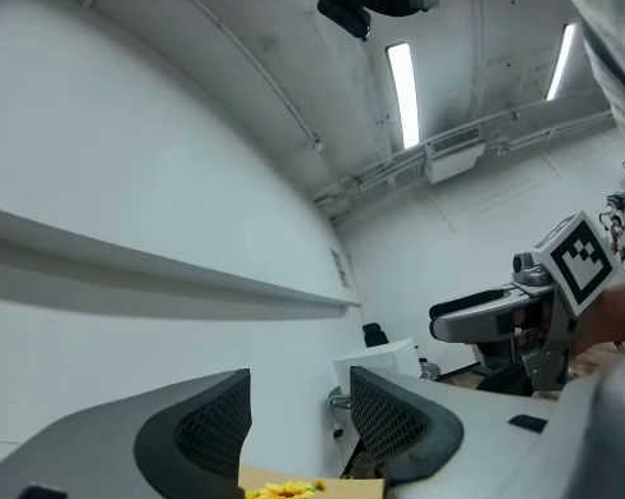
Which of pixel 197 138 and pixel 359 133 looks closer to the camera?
pixel 197 138

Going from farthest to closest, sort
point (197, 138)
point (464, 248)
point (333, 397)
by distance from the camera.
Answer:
point (464, 248)
point (333, 397)
point (197, 138)

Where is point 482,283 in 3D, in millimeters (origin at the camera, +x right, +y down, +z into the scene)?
(2515, 426, 2322)

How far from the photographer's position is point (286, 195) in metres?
1.869

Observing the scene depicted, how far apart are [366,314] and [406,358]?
1.960 m

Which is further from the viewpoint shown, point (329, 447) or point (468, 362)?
point (468, 362)

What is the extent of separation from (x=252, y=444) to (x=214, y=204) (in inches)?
43.42

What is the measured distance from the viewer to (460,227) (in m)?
2.690

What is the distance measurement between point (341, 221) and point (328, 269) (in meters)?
1.647

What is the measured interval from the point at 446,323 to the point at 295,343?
1201mm

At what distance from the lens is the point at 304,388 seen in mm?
1037

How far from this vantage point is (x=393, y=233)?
308.3 cm

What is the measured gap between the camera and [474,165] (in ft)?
9.267

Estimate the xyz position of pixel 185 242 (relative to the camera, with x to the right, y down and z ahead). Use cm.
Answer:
(-44.7, -3.5, 61.0)

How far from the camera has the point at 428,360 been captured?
7.538ft

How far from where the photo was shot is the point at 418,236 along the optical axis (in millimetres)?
2916

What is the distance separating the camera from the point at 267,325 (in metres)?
1.030

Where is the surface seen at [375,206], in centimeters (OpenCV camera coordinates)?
(111.3, -77.1, 334.9)

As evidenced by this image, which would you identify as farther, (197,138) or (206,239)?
(197,138)

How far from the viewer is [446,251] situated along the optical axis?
8.768ft

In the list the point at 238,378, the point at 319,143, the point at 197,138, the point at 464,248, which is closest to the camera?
the point at 238,378

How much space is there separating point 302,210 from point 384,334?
2.107 m

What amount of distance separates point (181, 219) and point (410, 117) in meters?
2.206
